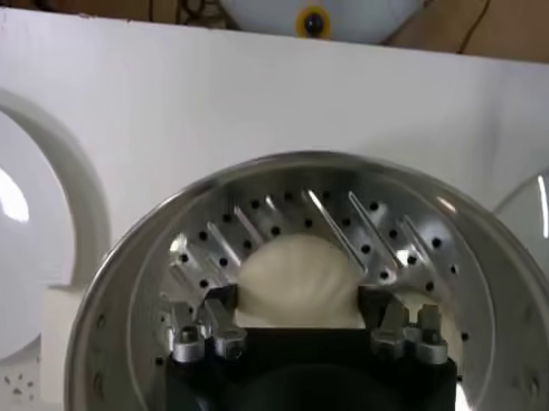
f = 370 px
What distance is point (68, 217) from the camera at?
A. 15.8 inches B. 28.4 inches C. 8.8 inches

A

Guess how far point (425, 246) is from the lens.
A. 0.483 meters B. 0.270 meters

B

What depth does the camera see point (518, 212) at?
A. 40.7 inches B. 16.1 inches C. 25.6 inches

B

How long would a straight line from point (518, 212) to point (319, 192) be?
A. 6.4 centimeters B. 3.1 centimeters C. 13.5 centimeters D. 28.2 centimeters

D

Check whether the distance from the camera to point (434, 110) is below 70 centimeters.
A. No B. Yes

B

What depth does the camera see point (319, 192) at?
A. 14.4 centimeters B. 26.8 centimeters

B

